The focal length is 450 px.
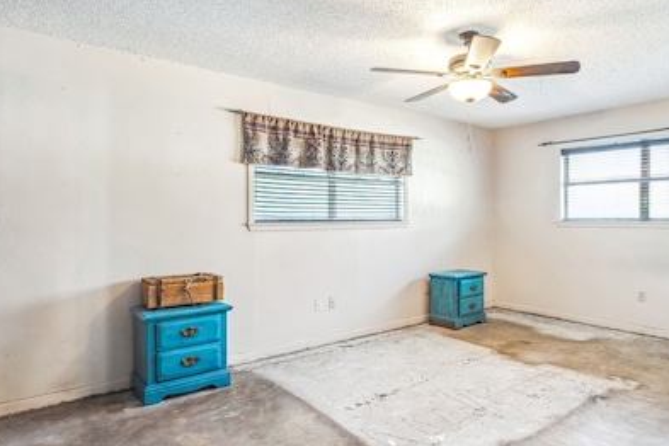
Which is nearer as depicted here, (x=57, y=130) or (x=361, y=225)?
(x=57, y=130)

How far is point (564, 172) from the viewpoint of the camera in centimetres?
511

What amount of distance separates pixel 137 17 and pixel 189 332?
78.8 inches

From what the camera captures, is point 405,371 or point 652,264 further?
point 652,264

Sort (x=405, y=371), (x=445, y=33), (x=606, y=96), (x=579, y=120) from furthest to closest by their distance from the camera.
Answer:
(x=579, y=120), (x=606, y=96), (x=405, y=371), (x=445, y=33)

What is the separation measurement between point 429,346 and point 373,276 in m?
0.96

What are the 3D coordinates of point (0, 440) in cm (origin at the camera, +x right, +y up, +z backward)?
(-180, -120, -269)

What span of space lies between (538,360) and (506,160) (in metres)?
2.93

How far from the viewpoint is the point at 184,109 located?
3.72m

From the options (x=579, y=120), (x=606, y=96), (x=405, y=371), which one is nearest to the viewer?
(x=405, y=371)

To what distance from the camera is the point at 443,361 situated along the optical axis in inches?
146

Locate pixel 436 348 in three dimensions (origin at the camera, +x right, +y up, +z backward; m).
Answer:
(0.98, -1.18, -4.11)

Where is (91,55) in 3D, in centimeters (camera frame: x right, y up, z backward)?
(-163, 114, -338)

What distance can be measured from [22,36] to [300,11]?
1.83 meters

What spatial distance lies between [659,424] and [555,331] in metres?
2.21

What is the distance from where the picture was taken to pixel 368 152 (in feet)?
15.3

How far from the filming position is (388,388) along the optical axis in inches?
125

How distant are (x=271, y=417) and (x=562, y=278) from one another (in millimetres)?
3874

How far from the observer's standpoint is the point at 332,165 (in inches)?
175

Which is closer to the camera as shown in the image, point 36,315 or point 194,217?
point 36,315

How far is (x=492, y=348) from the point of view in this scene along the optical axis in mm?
4032

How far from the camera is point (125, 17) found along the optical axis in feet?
9.60

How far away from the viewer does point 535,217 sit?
5.39 metres
